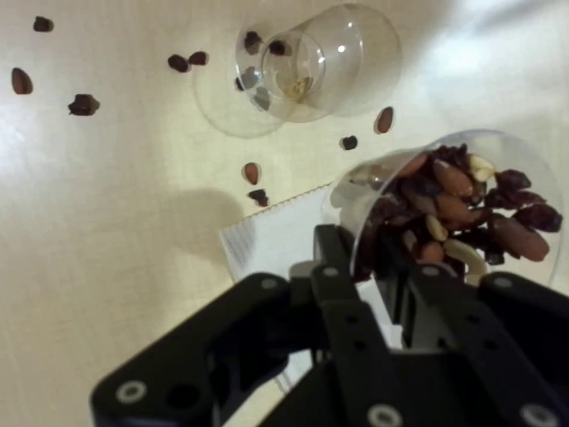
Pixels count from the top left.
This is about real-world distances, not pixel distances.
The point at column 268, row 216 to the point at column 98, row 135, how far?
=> 162 mm.
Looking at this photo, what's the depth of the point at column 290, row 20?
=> 364 mm.
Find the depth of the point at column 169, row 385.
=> 84 mm.
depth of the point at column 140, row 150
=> 376 mm.
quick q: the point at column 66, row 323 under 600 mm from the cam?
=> Yes.
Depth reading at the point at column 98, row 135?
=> 372 mm.
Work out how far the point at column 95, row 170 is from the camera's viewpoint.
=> 377 mm.
